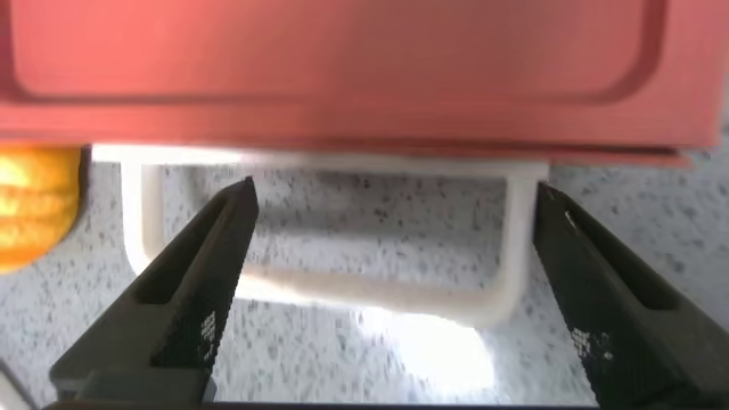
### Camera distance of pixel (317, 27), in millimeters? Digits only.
86

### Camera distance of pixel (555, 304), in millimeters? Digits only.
156

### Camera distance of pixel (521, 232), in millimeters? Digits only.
122

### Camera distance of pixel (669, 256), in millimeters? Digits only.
145

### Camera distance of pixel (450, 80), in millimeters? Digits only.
80

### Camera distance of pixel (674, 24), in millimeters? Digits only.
72

